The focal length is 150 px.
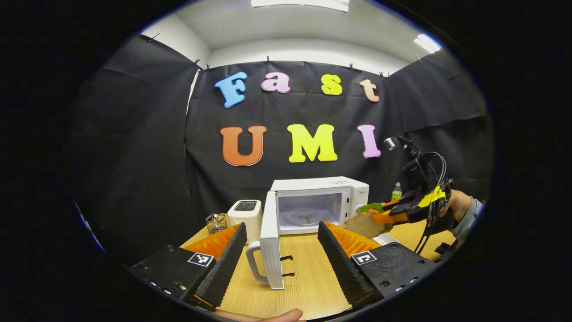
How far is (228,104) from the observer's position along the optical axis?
94.9 centimetres

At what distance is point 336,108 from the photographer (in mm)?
1003

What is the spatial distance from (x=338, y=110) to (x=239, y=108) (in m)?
0.771

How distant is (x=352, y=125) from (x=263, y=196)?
900mm

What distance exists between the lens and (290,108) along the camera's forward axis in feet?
3.265

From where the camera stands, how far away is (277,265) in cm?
19.8

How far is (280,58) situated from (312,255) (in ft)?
5.377

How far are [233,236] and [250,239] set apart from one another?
0.470m

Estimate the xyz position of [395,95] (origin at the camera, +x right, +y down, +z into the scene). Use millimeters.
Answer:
(1154, -804, 973)

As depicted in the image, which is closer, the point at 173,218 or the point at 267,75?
the point at 173,218

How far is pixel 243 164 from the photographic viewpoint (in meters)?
0.939

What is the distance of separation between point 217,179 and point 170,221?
19.48 inches

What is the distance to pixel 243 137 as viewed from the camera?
950mm

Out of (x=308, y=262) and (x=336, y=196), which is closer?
(x=308, y=262)

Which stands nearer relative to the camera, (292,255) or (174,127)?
(292,255)

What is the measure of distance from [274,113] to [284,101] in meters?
0.143

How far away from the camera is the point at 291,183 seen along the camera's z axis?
698mm

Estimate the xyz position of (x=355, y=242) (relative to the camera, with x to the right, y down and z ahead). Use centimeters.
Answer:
(5.7, 7.1, 8.7)

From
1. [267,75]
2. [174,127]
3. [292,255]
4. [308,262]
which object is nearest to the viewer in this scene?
[308,262]

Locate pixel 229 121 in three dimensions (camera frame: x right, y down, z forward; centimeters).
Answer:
(-40.2, -34.7, 94.7)

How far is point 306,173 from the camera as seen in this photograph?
3.214 ft

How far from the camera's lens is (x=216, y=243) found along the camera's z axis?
91 mm

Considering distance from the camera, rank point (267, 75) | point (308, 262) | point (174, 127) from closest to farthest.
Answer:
point (308, 262)
point (174, 127)
point (267, 75)
